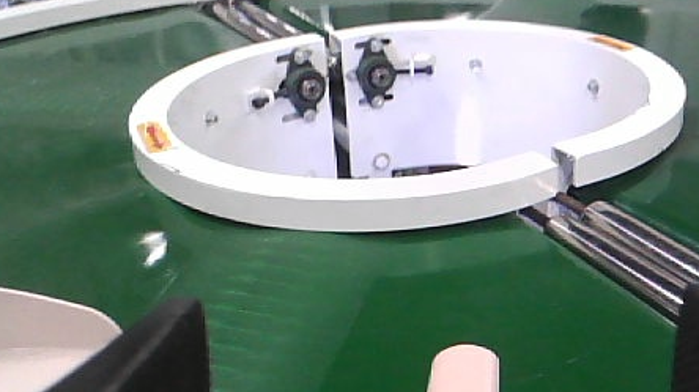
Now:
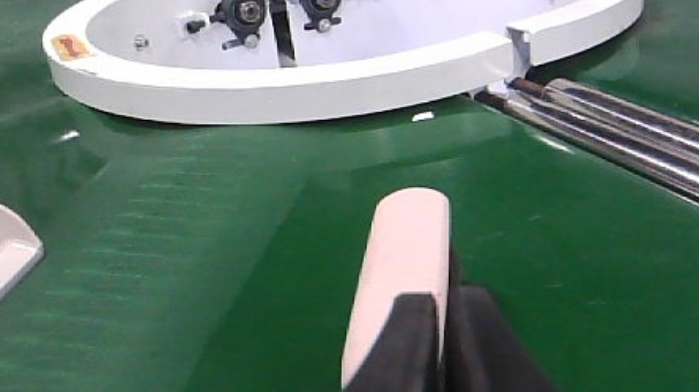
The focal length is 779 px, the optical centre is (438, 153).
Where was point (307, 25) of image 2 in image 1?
[362, 100]
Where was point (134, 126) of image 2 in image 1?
[210, 221]
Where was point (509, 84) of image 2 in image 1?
[551, 198]
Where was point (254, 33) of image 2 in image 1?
[312, 108]
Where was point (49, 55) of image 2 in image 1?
[135, 142]
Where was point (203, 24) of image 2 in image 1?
[268, 100]
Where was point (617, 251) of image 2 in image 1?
out of view
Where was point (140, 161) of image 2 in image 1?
[216, 262]
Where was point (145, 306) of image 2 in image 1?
out of view
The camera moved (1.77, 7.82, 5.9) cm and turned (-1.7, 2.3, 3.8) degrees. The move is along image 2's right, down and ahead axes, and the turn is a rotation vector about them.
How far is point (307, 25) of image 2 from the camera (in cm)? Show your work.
Same point in image 1: (362, 100)
Lens distortion: small
With the camera's turn undone = (362, 100) rotated by (1.7, -2.3, -3.8) degrees = (326, 83)
Shift in y = 83 - 25 = 58 px
Pixels from centre = 83 - 153 = -70 px
Depth = (focal length · move down - pixels from centre · move ahead) / shift = (779 · 7.82 - (-70) · 5.9) / 58 = (6091.78 - (-413)) / 58 = 6504.78 / 58 = 112.2 cm
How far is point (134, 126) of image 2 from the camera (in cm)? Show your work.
Same point in image 1: (210, 221)
Lens distortion: small
With the camera's turn undone = (210, 221) rotated by (1.7, -2.3, -3.8) degrees = (181, 215)
Shift in y = 215 - 126 = 89 px
Pixels from centre = 215 - 153 = 62 px
Depth = (focal length · move down - pixels from centre · move ahead) / shift = (779 · 7.82 - 62 · 5.9) / 89 = (6091.78 - 365.8) / 89 = 5725.98 / 89 = 64.3 cm
